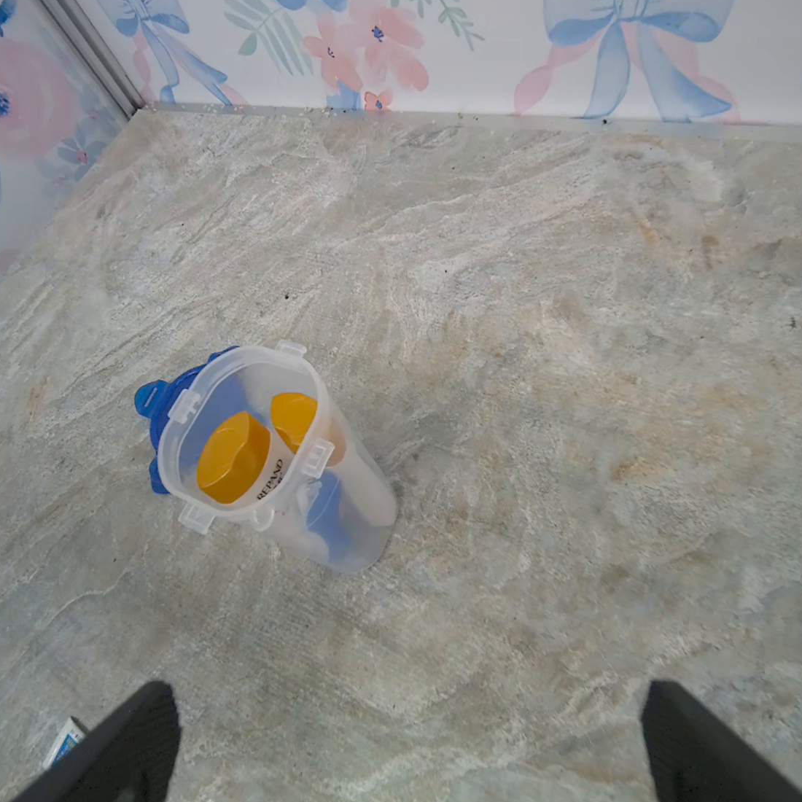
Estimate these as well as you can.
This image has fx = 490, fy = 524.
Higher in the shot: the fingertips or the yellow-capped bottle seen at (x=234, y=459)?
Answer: The yellow-capped bottle seen at (x=234, y=459) is higher in the shot.
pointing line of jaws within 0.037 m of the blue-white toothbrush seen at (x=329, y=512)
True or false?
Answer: False
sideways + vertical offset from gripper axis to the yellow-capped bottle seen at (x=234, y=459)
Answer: The gripper should go 0.092 m to the left and 0.032 m down.
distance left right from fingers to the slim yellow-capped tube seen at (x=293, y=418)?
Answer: 0.064 m to the left, more or less.
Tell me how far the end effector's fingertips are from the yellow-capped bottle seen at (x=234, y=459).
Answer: It measures 0.174 m.
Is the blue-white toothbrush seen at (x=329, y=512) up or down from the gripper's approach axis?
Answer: Shift down.
